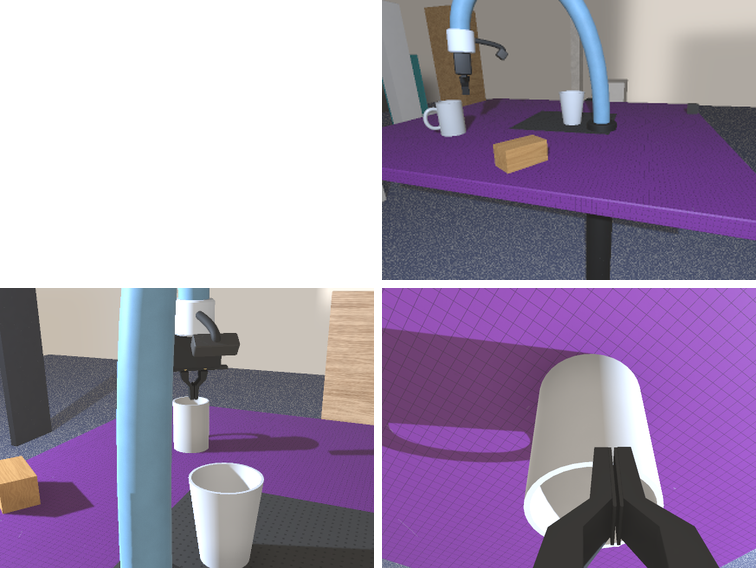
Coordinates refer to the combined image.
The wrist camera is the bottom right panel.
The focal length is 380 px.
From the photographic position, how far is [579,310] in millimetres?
214

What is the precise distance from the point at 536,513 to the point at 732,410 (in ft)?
0.502

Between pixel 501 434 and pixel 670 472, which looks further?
pixel 670 472

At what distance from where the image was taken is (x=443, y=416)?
26.7 cm

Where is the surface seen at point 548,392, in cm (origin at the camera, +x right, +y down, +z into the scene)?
(-1.2, -2.1, 22.0)

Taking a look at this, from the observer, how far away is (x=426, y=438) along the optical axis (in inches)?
11.05

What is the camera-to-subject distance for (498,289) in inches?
8.17

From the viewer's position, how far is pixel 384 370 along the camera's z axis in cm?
24.3

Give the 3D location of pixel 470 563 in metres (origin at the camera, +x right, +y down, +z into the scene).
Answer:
(-0.102, 0.141, 0.395)

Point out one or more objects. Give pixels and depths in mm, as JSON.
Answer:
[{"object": "mug", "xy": [579, 423], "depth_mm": 182}]

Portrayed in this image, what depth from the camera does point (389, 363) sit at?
240 millimetres

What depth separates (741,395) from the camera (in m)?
0.249

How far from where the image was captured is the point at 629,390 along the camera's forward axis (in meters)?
0.215

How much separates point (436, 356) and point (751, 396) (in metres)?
0.205

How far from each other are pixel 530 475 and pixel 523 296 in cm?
9.9
